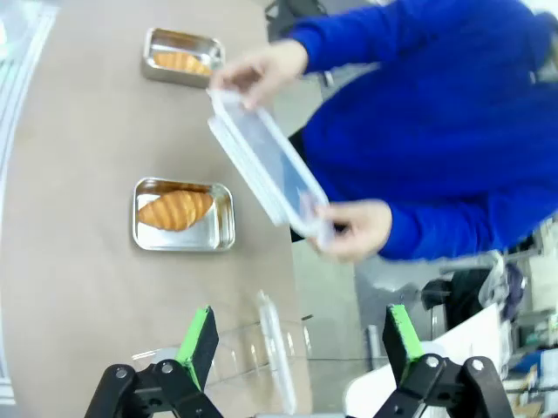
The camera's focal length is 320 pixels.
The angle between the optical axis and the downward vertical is 37 degrees.
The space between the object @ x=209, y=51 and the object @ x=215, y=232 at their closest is 24.2 cm.
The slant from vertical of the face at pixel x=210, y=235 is 88 degrees.
